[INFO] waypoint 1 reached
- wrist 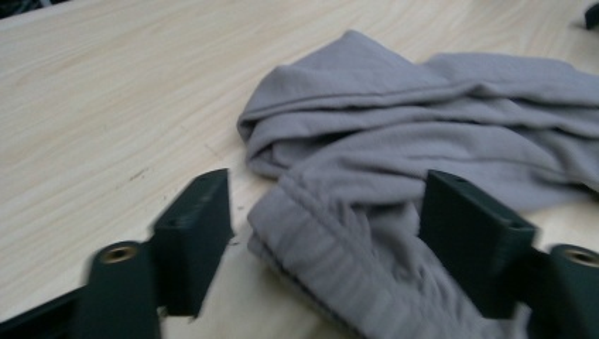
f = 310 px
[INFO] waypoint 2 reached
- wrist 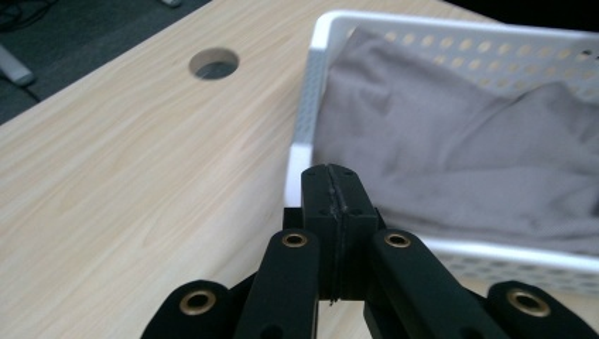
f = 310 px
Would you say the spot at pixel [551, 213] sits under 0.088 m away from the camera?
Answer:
no
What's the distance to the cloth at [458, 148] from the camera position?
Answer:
Close to 0.234 m.
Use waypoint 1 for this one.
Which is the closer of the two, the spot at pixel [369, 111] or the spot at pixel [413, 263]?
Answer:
Going with the spot at pixel [413, 263].
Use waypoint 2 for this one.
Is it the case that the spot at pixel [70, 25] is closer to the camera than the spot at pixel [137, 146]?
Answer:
no
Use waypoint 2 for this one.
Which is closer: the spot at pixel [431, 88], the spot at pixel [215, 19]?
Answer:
The spot at pixel [431, 88].
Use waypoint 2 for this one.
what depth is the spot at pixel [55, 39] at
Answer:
Maybe 1.438 m.
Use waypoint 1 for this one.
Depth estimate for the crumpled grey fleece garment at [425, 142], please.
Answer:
Its depth is about 0.190 m.
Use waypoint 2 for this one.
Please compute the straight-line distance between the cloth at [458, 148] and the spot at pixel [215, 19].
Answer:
It's about 0.291 m.
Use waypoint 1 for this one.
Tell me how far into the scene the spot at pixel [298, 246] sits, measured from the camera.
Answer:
It's about 0.133 m away.
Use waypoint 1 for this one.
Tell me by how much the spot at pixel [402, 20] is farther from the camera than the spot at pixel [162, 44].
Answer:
The spot at pixel [402, 20] is farther by 0.048 m.
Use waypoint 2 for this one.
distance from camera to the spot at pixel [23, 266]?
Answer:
Roughly 0.201 m from the viewpoint.
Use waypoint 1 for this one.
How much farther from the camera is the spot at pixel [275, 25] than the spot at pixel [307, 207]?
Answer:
Just about 0.167 m.
